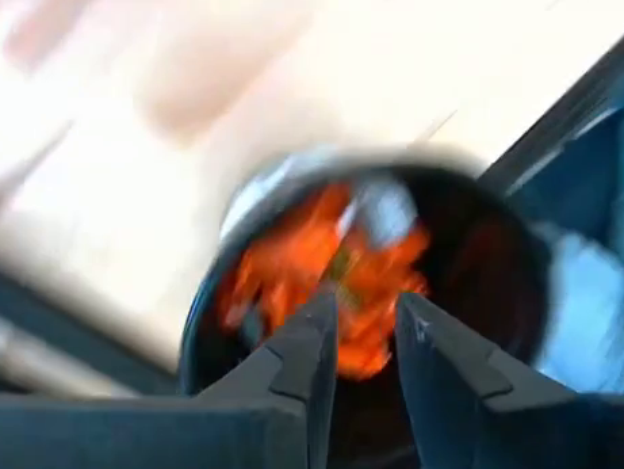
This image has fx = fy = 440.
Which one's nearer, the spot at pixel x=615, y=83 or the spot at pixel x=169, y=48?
the spot at pixel x=169, y=48
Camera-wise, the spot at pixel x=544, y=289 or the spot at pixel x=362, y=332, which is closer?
the spot at pixel x=544, y=289
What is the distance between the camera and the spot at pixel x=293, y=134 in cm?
24.3 cm
